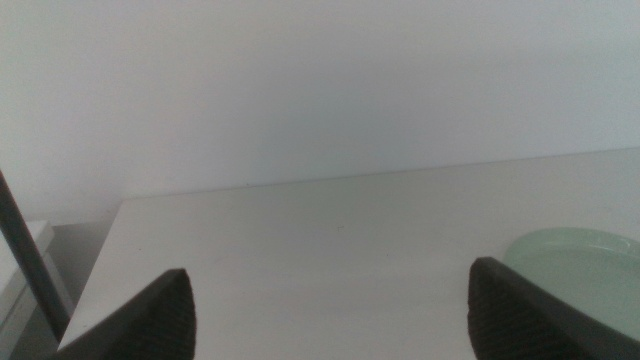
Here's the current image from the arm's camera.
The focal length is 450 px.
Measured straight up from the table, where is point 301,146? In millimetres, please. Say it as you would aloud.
Sixty-three millimetres.
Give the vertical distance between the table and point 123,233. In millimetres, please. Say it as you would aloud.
Zero millimetres.
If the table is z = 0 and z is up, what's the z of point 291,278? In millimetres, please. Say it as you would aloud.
Zero millimetres.
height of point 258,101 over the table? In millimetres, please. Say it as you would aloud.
One hundred thirty-two millimetres.
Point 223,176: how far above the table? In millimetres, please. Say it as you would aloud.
Twenty-six millimetres.
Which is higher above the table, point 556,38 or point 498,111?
Point 556,38.
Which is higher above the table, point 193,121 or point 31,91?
Point 31,91.
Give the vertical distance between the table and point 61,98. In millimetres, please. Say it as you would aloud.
One hundred fifty-two millimetres.
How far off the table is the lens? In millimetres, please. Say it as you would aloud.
Three hundred thirty-two millimetres.
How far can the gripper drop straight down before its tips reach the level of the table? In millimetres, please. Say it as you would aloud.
Two hundred forty-seven millimetres.
